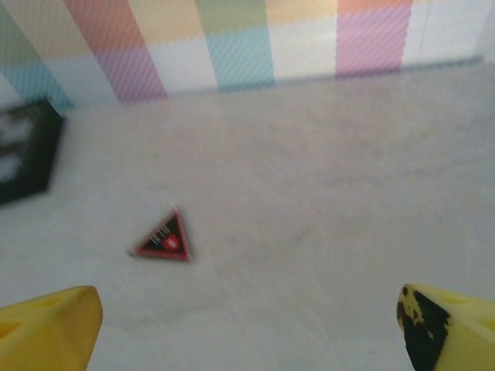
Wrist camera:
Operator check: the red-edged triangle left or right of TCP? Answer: Left.
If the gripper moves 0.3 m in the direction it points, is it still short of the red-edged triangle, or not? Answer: No.
